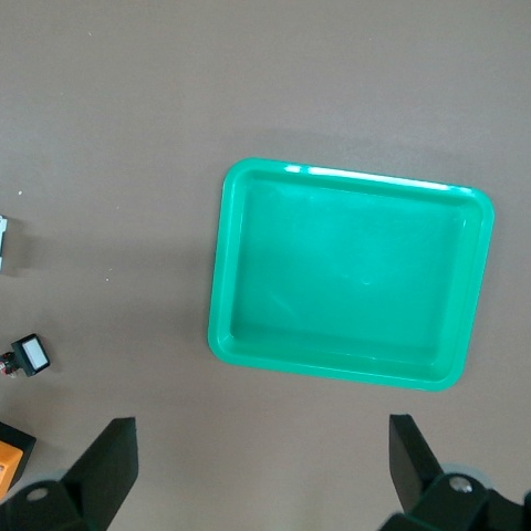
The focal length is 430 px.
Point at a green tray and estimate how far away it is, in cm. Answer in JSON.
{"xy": [349, 271], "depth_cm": 55.9}
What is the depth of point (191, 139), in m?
0.54
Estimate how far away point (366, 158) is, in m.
0.54
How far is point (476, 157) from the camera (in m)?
0.53
